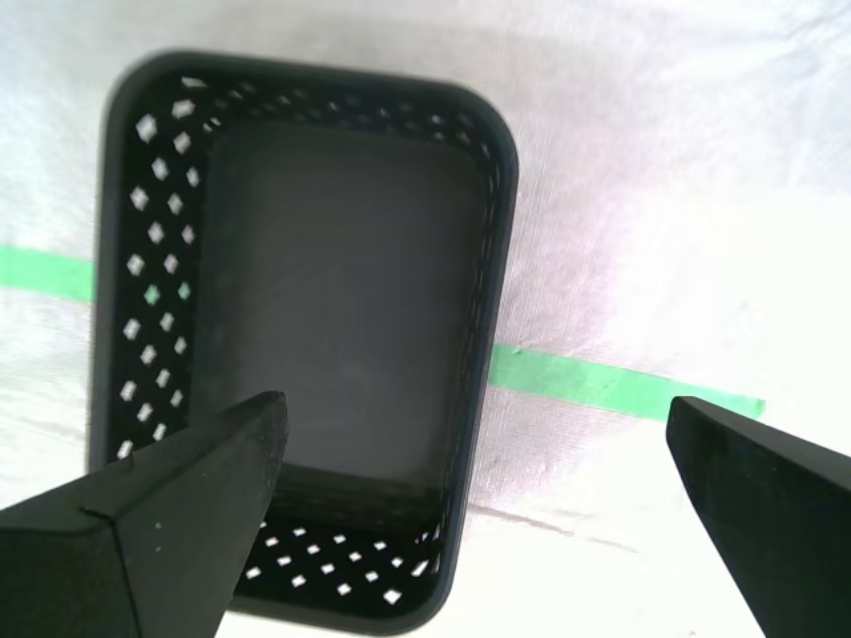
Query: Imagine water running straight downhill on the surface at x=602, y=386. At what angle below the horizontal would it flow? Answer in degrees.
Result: 0°
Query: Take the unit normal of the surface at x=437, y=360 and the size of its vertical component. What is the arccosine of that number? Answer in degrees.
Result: 1°
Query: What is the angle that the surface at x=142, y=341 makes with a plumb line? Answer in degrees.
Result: 3°
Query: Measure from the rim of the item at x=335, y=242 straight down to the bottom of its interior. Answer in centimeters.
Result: 5.4 cm
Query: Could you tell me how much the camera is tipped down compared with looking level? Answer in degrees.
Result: 81°
